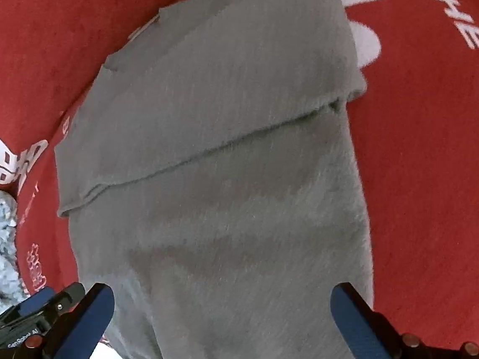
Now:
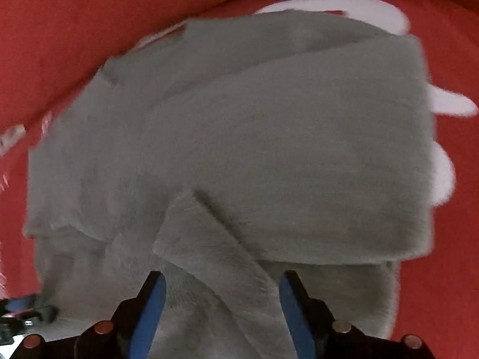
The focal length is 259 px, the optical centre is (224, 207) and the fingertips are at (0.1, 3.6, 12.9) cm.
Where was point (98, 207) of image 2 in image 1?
[115, 161]
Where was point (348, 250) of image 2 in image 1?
[294, 106]
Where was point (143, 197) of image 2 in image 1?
[146, 136]
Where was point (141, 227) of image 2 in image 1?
[146, 161]
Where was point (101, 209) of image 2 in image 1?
[118, 160]
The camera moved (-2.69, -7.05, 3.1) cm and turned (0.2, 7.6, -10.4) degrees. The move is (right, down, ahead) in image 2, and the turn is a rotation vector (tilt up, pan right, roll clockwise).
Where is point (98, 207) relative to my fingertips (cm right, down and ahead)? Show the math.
Match in image 1: (115, 161)
Lens distortion: too large to triangulate
Estimated depth ≈ 21.4 cm
Right of the camera ≈ -11.4 cm
Down from the camera ≈ 0.0 cm
Offset = (right, down, depth) − fingertips = (-11.4, 0.0, 21.4) − (0.1, 3.6, 12.9) = (-11.5, -3.6, 8.5) cm
Between the fingers? no
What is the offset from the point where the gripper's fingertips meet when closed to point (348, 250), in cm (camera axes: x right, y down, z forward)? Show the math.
Match in image 1: (294, 106)
Lens distortion: too large to triangulate
Estimated depth ≈ 11.3 cm
Right of the camera ≈ 6.0 cm
Down from the camera ≈ 2.1 cm
Offset = (right, down, depth) − fingertips = (6.0, 2.1, 11.3) − (0.1, 3.6, 12.9) = (5.9, -1.5, -1.6) cm
Between the fingers? no
